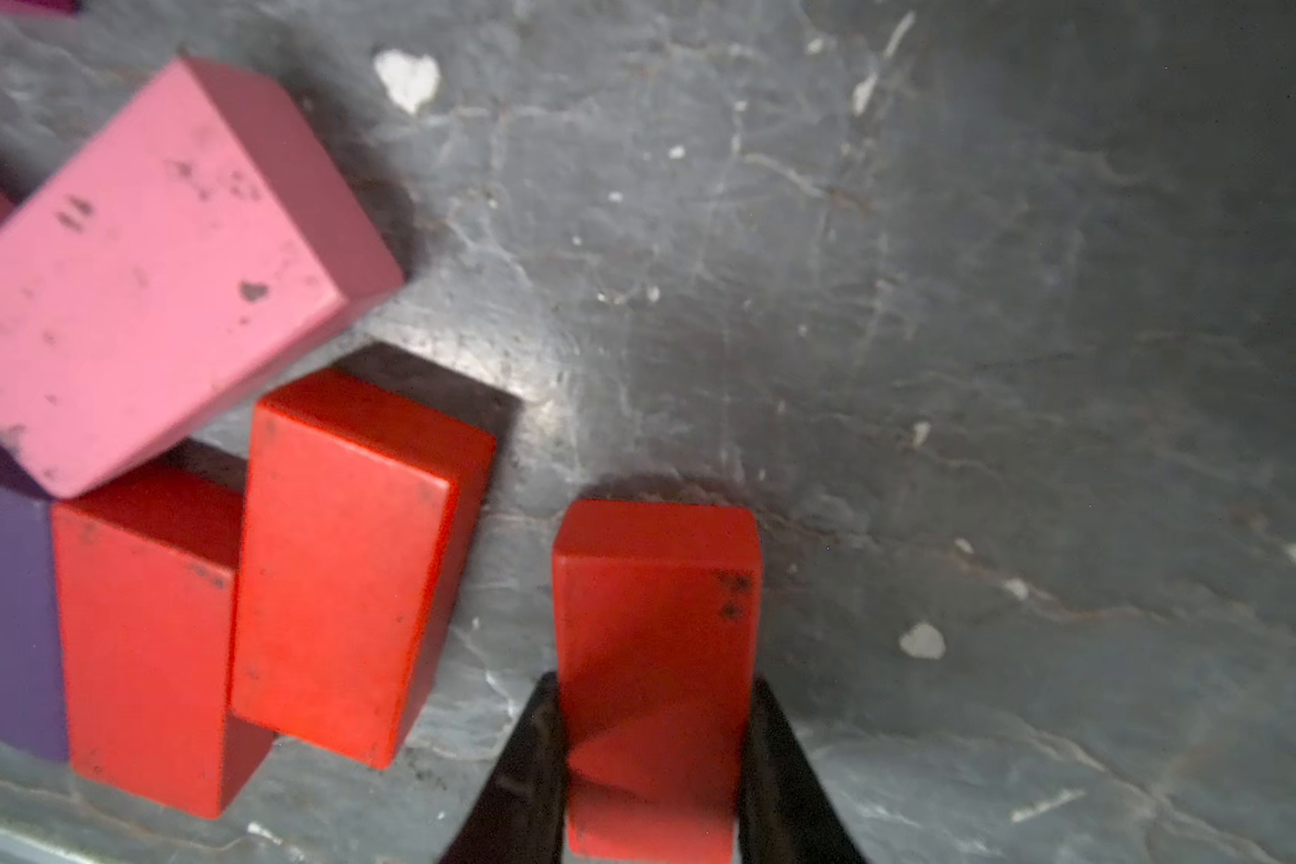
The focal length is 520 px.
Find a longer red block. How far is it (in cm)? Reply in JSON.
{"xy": [368, 474], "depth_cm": 7.2}
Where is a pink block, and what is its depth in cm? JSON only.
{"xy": [194, 254], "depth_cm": 6.3}
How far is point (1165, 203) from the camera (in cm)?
6.5
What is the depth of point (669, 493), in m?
0.085
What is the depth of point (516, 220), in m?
0.073
